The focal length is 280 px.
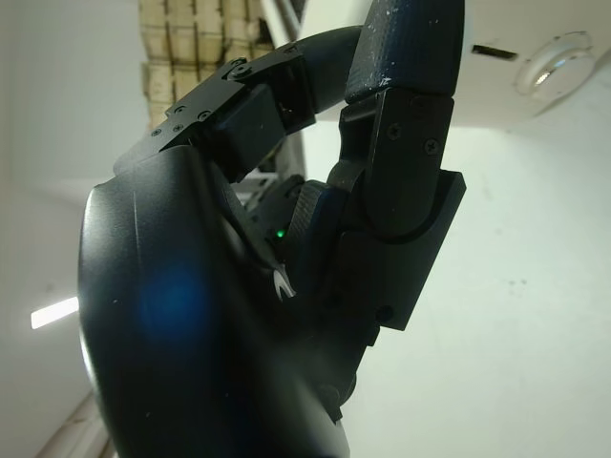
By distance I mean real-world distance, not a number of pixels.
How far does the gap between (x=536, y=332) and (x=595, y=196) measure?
107 millimetres

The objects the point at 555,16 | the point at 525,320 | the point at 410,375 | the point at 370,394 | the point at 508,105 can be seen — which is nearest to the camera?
the point at 555,16

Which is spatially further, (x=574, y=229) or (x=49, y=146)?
(x=49, y=146)

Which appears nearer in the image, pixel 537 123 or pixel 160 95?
pixel 537 123

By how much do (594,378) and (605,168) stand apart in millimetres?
132

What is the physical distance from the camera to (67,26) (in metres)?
2.572

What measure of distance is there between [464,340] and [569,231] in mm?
141

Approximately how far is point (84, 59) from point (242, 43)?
5.077 ft

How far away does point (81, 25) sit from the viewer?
2638 millimetres

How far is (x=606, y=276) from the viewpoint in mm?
165

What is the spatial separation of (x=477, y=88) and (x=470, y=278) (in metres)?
0.175

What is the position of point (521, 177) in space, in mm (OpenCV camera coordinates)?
(166, -32, 209)

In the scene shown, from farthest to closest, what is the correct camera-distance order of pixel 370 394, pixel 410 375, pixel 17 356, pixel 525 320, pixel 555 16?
pixel 17 356, pixel 370 394, pixel 410 375, pixel 525 320, pixel 555 16

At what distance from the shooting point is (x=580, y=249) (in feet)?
0.581

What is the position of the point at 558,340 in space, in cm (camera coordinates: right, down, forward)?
(18.2, 8.3, 19.4)

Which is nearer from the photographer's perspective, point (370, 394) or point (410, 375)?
point (410, 375)

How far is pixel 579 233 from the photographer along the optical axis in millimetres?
177

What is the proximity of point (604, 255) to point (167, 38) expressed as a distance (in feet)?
12.204

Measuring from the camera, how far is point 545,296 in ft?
0.656

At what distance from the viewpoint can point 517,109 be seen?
17.4cm

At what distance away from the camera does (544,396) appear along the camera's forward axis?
0.671 ft

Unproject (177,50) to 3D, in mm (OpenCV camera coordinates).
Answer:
(-1279, -1811, 2985)

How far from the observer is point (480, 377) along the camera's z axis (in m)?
0.257
